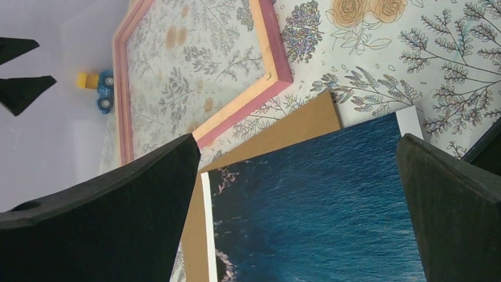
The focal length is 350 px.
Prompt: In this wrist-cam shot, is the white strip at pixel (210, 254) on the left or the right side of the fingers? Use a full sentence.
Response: The white strip at pixel (210, 254) is positioned to the gripper's left.

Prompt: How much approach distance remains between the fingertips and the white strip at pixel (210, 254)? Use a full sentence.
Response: The forward offset of the white strip at pixel (210, 254) from the gripper's fingertips along the gripper's pointing direction is 0.041 metres.

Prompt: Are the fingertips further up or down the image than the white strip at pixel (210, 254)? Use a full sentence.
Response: In the image, the fingertips appear further up.

